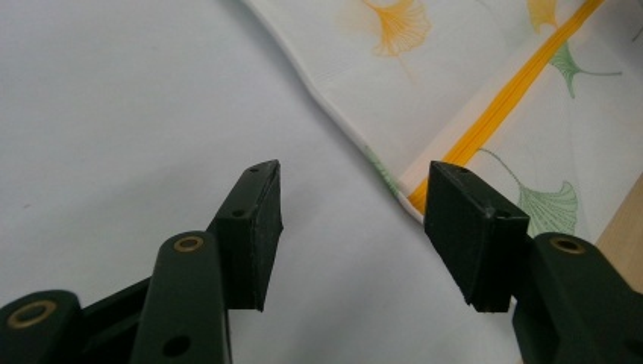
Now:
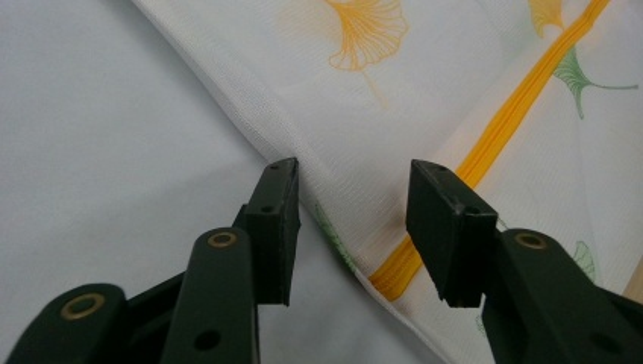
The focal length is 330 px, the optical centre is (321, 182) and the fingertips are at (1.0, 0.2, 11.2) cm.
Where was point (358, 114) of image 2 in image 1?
[393, 89]
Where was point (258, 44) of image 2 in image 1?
[321, 38]
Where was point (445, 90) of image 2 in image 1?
[459, 73]
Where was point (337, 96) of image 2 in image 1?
[378, 75]
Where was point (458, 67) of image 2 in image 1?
[469, 56]
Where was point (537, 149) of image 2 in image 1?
[535, 120]
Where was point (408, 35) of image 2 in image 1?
[431, 31]
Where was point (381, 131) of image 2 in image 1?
[410, 102]
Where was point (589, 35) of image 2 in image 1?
[578, 32]
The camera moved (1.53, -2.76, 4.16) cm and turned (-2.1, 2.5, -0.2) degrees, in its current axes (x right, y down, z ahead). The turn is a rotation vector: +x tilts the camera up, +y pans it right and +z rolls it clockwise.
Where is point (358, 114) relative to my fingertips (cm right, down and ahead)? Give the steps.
Match in image 1: (393, 89)
Lens distortion: small
Corrected for the turn = (393, 89) rotated by (2.1, -2.5, 0.2) degrees = (379, 77)
Shift in y = 77 - 114 = -37 px
Pixels from centre = 77 - 182 = -105 px
Depth = (focal length * move down - pixels from centre * move ahead) / shift = (330 * (-2.76) - (-105) * 4.16) / (-37) = (-910.8 - (-436.8)) / (-37) = -474 / (-37) = 12.8 cm
Right of the camera = (x - centre x) * depth / focal length = (358 - 321) * 12.8 / 330 = 1.4 cm
Down from the camera = (y - centre y) * depth / focal length = (114 - 182) * 12.8 / 330 = -2.6 cm
From the fingertips = (right, down, depth) - fingertips = (1.4, -2.6, 12.8) - (1.0, 0.2, 11.2) = (0.4, -2.8, 1.6) cm
Would closing now pinch that exact spot? no
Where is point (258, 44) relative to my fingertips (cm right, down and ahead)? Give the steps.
Match in image 1: (321, 38)
Lens distortion: small
Corrected for the turn = (321, 38) rotated by (2.1, -2.5, 0.2) degrees = (307, 23)
Shift in x = 307 - 258 = 49 px
Pixels from centre = 307 - 321 = -14 px
Depth = (focal length * move right - pixels from centre * move ahead) / shift = (330 * 1.53 - (-14) * 4.16) / 49 = (504.9 - (-58.24)) / 49 = 563.14 / 49 = 11.5 cm
Right of the camera = (x - centre x) * depth / focal length = (258 - 321) * 11.5 / 330 = -2.2 cm
Down from the camera = (y - centre y) * depth / focal length = (44 - 182) * 11.5 / 330 = -4.8 cm
From the fingertips = (right, down, depth) - fingertips = (-2.2, -4.8, 11.5) - (1.0, 0.2, 11.2) = (-3.2, -5.0, 0.3) cm
Would closing now pinch that exact spot? no
